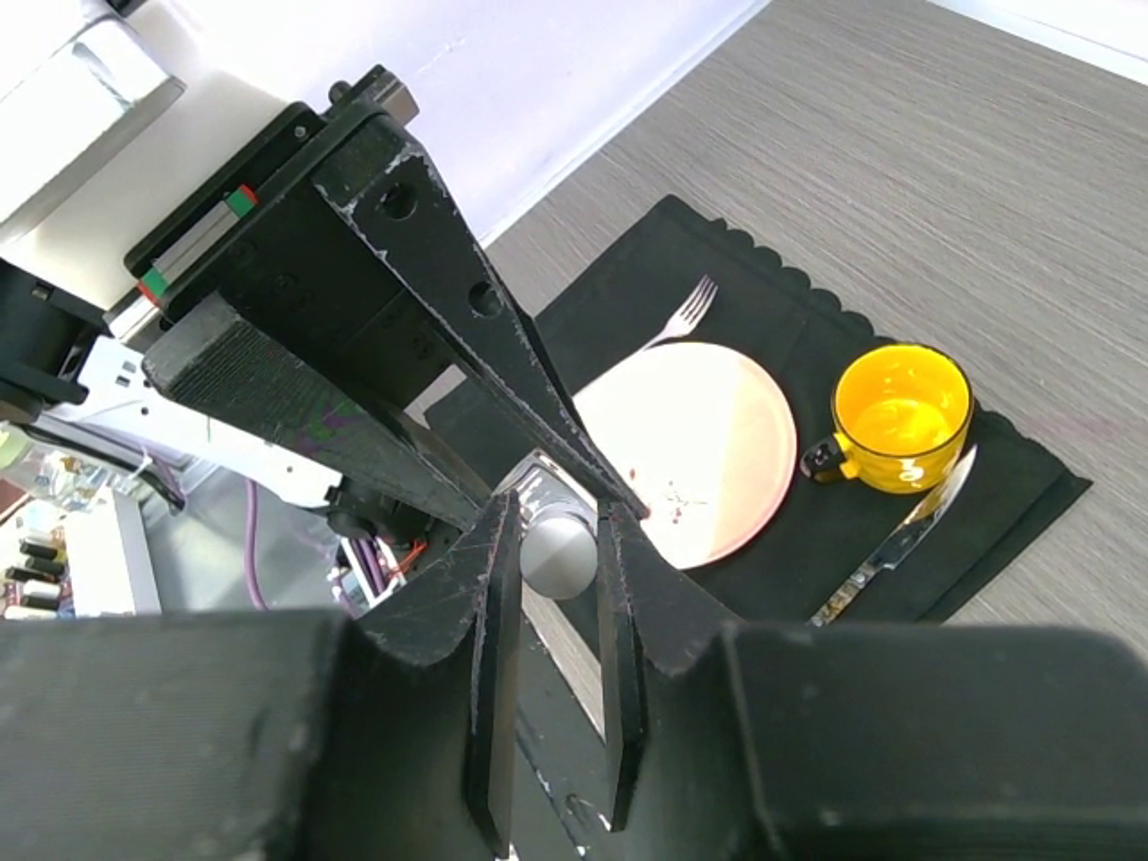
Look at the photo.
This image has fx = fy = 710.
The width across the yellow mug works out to 9.0cm.
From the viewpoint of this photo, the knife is 51.5cm away.
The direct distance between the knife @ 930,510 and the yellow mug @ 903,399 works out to 8.7cm.
